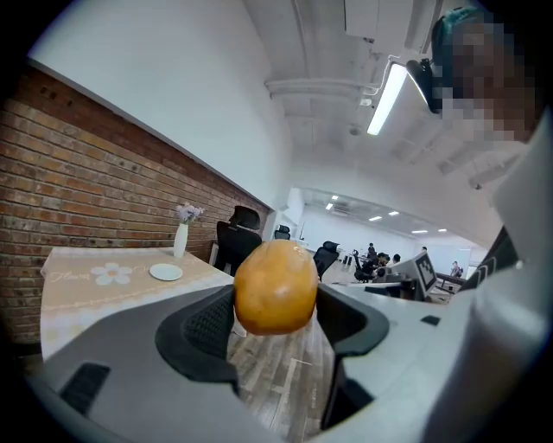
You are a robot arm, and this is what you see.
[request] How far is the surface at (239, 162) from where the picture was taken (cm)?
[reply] about 132.2cm
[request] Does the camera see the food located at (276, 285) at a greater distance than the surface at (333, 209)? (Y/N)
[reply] N
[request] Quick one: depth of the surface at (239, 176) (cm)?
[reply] about 140.4cm
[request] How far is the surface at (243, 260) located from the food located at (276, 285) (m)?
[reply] about 1.209m
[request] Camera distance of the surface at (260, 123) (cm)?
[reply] about 144.9cm
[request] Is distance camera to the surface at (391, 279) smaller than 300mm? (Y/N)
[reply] Y
